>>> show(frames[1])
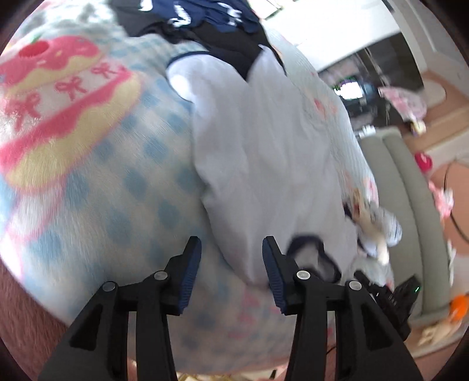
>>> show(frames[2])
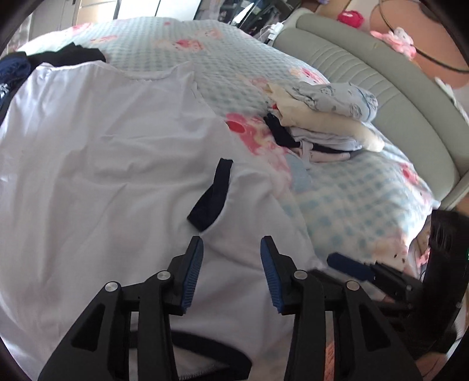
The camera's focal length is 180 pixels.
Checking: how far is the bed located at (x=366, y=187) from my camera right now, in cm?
25.9 centimetres.
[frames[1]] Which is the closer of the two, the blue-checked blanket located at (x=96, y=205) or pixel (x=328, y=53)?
The blue-checked blanket located at (x=96, y=205).
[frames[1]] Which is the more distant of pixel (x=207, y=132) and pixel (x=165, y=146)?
Pixel (x=207, y=132).
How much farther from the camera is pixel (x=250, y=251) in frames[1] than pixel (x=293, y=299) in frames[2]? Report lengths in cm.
7.4 centimetres.
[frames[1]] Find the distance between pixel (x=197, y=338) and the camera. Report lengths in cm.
9.5 centimetres.
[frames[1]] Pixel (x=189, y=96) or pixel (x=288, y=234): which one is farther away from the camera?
Pixel (x=288, y=234).
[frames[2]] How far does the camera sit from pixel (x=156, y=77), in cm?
28.1 centimetres.
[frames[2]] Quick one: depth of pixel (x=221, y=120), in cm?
24.1 centimetres.
